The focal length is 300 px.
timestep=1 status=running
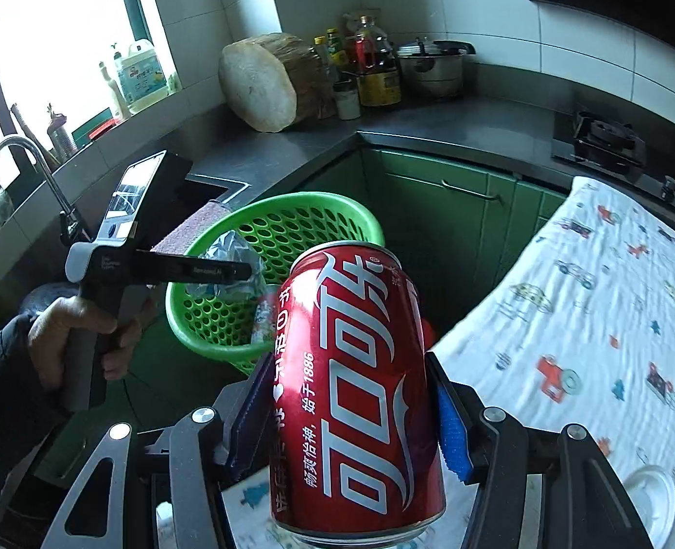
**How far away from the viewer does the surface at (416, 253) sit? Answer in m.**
~0.818 meters

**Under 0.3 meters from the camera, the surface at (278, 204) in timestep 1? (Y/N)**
N

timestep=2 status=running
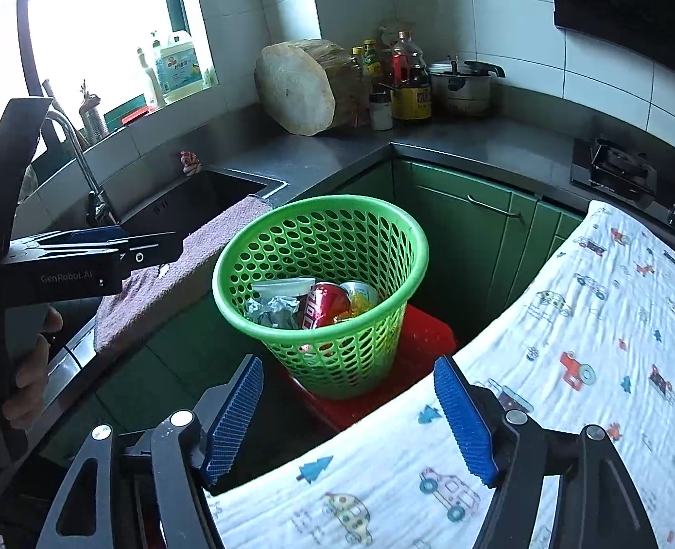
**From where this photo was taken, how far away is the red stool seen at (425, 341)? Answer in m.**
~0.523 meters

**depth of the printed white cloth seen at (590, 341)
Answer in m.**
~0.218 meters

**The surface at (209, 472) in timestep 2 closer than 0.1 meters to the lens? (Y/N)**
Y

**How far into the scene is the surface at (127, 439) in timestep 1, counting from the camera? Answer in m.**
~0.059 meters

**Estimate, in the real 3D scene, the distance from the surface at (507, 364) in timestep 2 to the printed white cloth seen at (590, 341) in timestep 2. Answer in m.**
~0.107 meters

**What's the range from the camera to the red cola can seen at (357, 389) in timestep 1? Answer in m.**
~0.084 meters

